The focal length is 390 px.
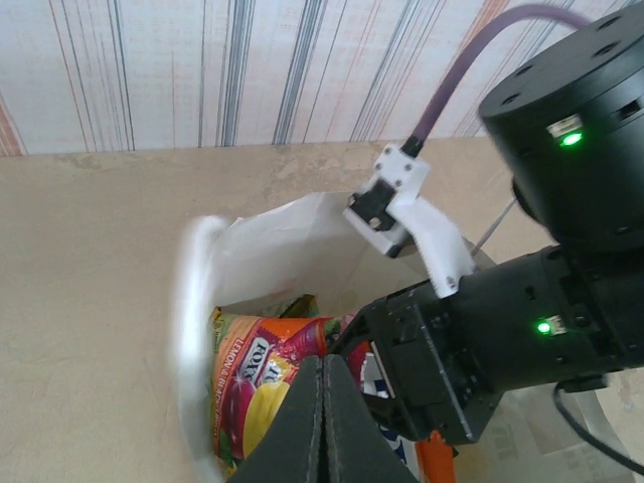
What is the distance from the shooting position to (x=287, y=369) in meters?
0.243

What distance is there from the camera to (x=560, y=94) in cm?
10.9

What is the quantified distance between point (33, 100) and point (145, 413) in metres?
0.359

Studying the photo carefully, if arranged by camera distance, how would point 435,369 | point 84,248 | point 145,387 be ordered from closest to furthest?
point 435,369
point 145,387
point 84,248

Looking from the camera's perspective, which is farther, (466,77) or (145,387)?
(466,77)

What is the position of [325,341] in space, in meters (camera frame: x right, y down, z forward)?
(0.005, 0.063, 0.240)

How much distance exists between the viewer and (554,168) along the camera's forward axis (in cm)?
12.3

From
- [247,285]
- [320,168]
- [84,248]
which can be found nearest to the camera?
[247,285]

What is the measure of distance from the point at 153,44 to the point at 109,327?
12.05 inches

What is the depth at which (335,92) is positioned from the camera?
22.41 inches

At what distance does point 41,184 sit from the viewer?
46.2 centimetres

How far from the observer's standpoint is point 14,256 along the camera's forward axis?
0.407 metres

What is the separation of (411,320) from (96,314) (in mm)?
354

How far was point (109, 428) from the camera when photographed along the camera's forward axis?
345 mm

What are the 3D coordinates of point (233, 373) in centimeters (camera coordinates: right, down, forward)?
(-5.2, 8.4, 24.4)

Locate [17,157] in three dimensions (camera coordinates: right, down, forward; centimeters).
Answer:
(-36.8, -10.0, 47.5)

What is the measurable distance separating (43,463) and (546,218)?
0.405 m

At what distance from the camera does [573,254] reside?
150 millimetres

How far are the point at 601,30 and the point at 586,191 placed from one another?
0.170ft

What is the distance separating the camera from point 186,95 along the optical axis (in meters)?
0.491

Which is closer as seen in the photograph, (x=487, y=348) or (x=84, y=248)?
(x=487, y=348)

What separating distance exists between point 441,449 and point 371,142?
535 millimetres

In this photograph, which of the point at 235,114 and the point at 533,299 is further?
the point at 235,114
